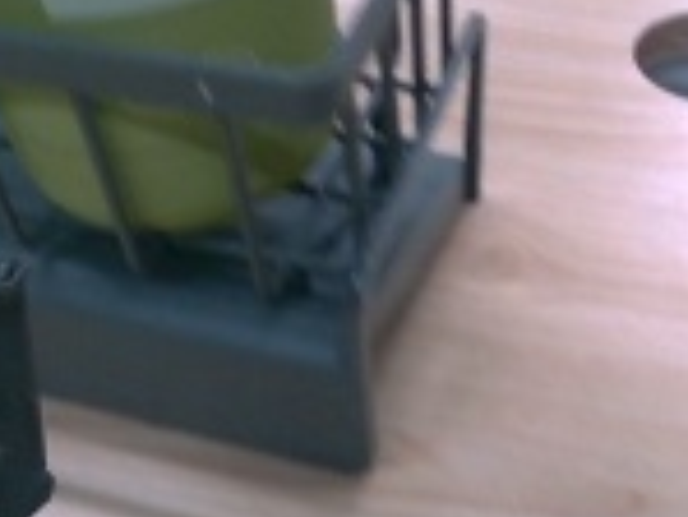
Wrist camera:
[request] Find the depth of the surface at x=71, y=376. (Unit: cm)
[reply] Looks like 23.1 centimeters.
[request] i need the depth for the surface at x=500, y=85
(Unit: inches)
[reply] Somewhere near 12.1 inches.
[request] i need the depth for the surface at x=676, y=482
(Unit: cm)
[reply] 20.9 centimeters or so.
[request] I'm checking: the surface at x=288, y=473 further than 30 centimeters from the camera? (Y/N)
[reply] N
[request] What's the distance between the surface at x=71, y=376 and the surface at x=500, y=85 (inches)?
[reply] 6.1 inches or so.
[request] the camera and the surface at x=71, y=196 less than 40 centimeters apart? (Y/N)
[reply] Y
